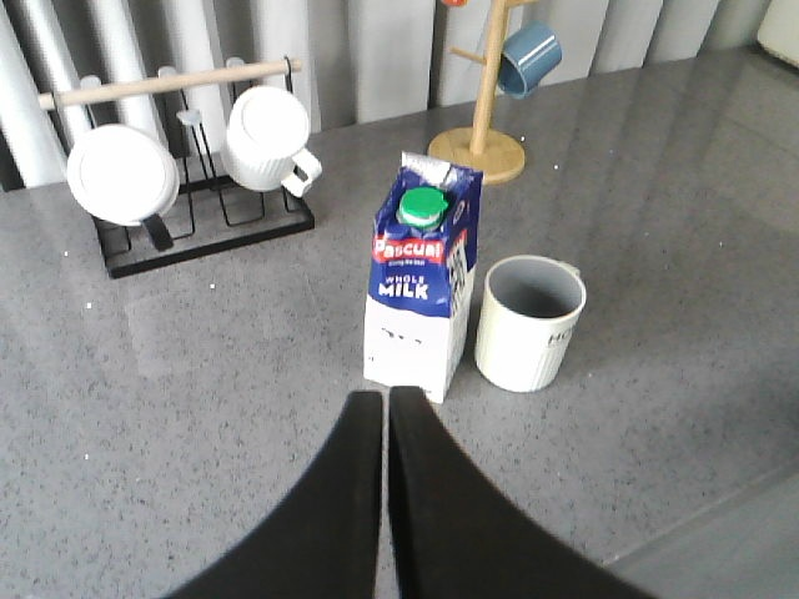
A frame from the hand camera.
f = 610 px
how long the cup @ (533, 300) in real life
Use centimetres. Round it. 12 centimetres
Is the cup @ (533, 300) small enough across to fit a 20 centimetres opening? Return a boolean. True
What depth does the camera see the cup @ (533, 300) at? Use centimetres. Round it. 56 centimetres
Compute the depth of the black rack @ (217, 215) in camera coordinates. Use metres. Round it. 0.71 metres
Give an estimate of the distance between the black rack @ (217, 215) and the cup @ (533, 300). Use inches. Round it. 15 inches
